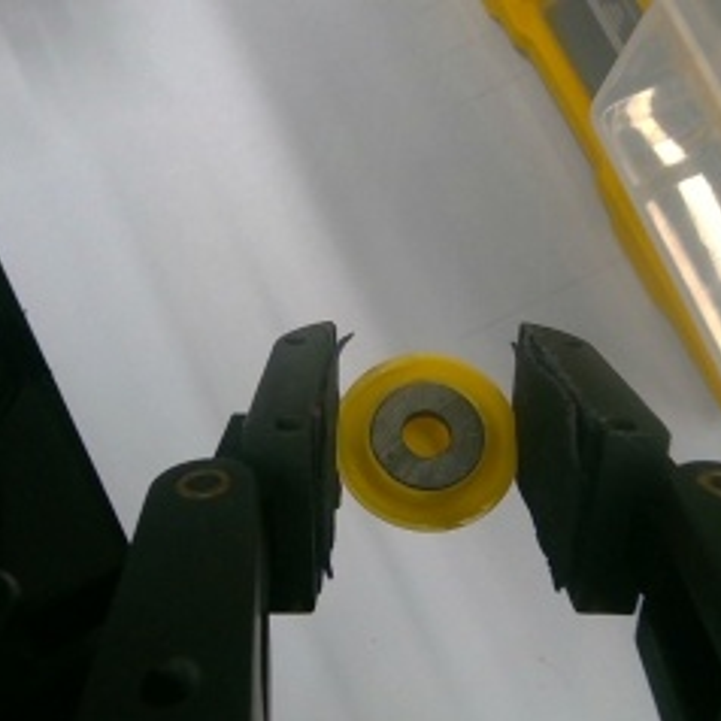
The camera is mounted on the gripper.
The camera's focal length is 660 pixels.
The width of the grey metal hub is 15 millimetres.
